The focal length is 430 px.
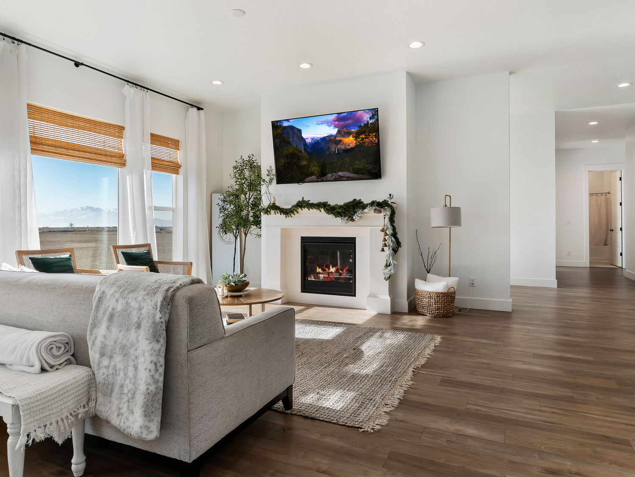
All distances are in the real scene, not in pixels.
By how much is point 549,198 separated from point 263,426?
650 cm

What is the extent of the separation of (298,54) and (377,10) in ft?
3.82

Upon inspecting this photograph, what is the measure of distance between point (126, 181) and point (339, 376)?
3.75 metres

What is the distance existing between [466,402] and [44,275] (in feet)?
7.86

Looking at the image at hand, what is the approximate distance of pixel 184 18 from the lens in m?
3.62

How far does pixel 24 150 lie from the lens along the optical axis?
12.9ft

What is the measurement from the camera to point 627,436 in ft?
7.25

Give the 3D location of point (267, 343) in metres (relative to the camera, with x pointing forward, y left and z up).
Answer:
(2.13, 0.25, -0.52)

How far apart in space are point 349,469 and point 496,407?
42.6 inches

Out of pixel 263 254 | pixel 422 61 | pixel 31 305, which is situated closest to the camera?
pixel 31 305

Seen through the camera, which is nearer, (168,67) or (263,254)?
(168,67)

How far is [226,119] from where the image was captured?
692 cm

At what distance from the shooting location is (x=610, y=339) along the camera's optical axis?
402 centimetres

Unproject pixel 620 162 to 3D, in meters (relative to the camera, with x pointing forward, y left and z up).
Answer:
(9.75, -6.79, 1.72)

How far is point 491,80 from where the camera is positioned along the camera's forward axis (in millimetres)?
5119

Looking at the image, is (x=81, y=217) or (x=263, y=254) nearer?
(x=81, y=217)

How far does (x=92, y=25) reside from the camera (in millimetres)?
3734

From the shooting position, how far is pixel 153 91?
5636 millimetres

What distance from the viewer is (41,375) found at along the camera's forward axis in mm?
1658

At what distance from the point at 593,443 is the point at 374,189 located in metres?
3.56

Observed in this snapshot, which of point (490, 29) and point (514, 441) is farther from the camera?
point (490, 29)

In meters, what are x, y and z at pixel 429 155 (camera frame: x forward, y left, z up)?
(5.48, -1.43, 1.07)

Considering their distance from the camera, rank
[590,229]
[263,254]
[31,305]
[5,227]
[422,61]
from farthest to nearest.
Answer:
[590,229]
[263,254]
[422,61]
[5,227]
[31,305]
